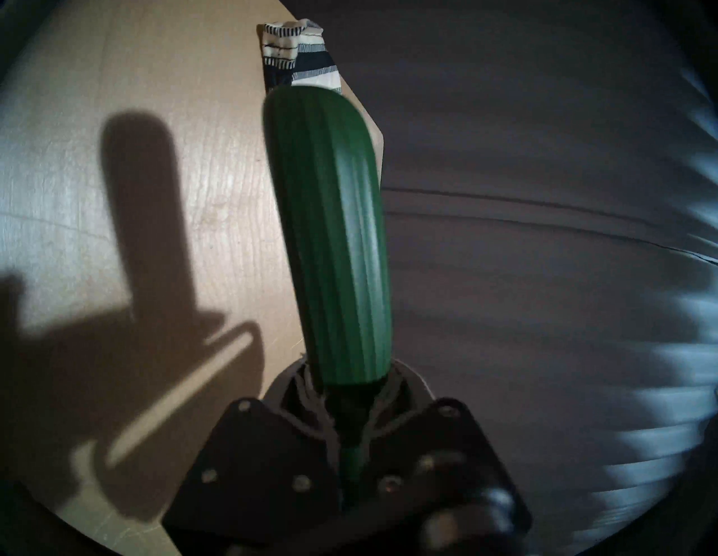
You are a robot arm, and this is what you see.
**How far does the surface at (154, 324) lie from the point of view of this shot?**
10.2 cm or so.

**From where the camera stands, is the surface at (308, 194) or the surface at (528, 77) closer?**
Should be the surface at (308, 194).

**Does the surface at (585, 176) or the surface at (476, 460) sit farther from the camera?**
The surface at (585, 176), I'd say.

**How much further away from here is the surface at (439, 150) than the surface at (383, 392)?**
I'd say 84.1 cm.

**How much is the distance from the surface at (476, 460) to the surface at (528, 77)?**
It's about 116.9 cm.

